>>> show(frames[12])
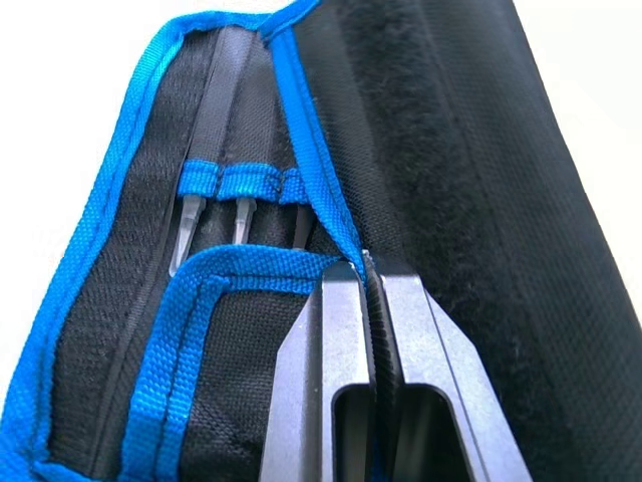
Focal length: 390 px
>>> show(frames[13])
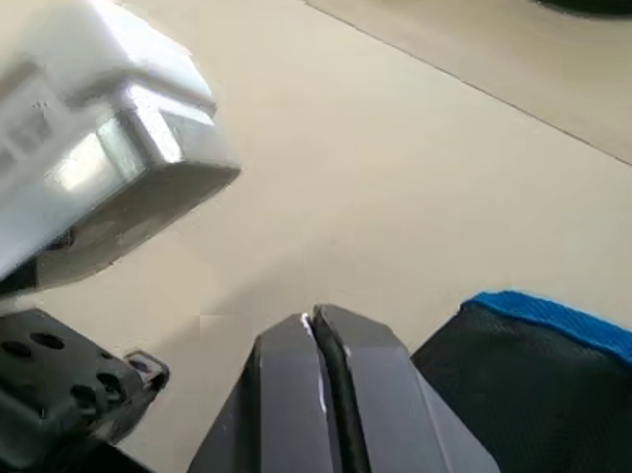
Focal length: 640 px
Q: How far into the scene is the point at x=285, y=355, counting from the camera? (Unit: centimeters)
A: 7.9 centimetres.
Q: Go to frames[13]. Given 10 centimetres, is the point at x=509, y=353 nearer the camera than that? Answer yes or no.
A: No.
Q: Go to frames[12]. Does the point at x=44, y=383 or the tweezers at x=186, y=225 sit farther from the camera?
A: The tweezers at x=186, y=225.
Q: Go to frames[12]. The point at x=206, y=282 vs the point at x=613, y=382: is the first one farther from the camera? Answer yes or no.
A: Yes.
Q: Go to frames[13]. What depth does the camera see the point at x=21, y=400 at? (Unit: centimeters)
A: 9.3 centimetres.
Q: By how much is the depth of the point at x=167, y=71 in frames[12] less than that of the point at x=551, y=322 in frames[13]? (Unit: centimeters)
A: 3.1 centimetres.
